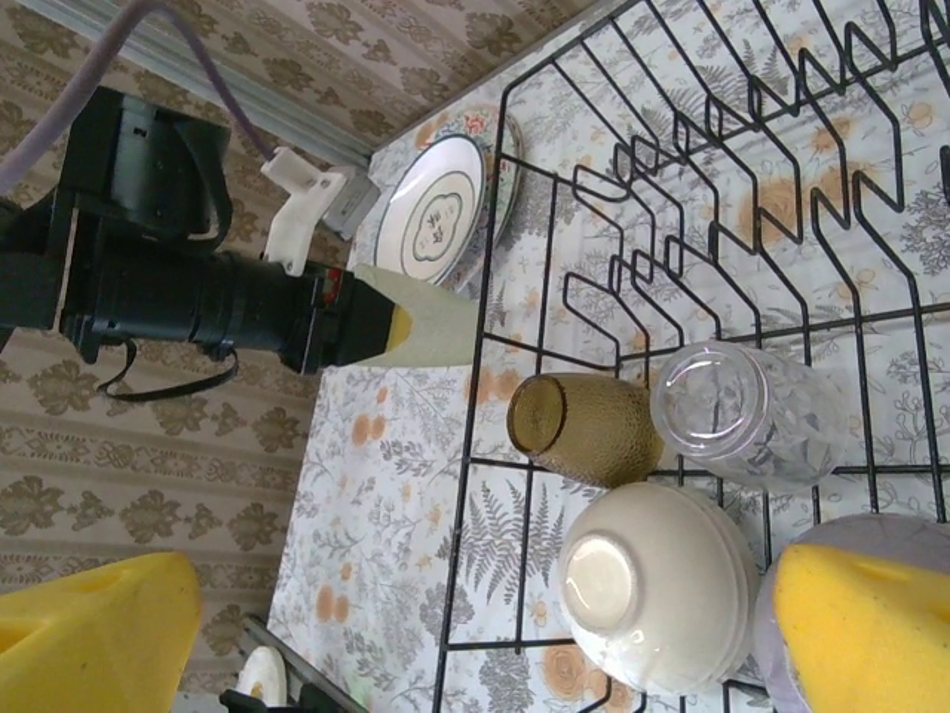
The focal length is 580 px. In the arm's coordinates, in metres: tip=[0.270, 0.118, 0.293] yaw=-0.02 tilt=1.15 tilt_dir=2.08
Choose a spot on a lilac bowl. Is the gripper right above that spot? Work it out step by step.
Lilac bowl: pixel (901, 538)
Going straight down, the gripper lands at: (946, 615)
Gap right in the image ~ 0.009 m, after correcting for the viewing angle (in raw pixels, the point is left of the landing spot)
Gap up in the image ~ 0.025 m
Image right, in the arm's axes = (cos(yaw), sin(yaw)) = (cos(-0.02), sin(-0.02)) = (1.000, -0.020)
Image up, in the arm's axes = (-sin(yaw), cos(yaw)) = (0.020, 1.000)
Move = gap right * image right + gap up * image up = 0.009 * (1.000, -0.020) + 0.025 * (0.020, 1.000) = (0.009, 0.025) m
Target = tip + move = (0.270, 0.118) + (0.009, 0.025) = (0.279, 0.143) m
Length of the move = sqrt(0.009**2 + 0.025**2) = 0.027 m
Lined up (within 0.02 m)? 0.027 >= 0.02, so no
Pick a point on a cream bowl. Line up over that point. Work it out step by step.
Cream bowl: pixel (658, 578)
Going straight down, the gripper lands at: (946, 615)
Gap right in the image ~ -0.093 m
Gap up in the image ~ 0.019 m
Image right, in the arm's axes = (cos(yaw), sin(yaw)) = (cos(-0.02), sin(-0.02)) = (1.000, -0.020)
Image up, in the arm's axes = (-sin(yaw), cos(yaw)) = (0.020, 1.000)
Move = gap right * image right + gap up * image up = -0.093 * (1.000, -0.020) + 0.019 * (0.020, 1.000) = (-0.093, 0.021) m
Target = tip + move = (0.270, 0.118) + (-0.093, 0.021) = (0.177, 0.139) m
Length of the move = sqrt((-0.093)**2 + 0.021**2) = 0.095 m
Lined up before moving (within 0.02 m)? 0.095 >= 0.02, so no
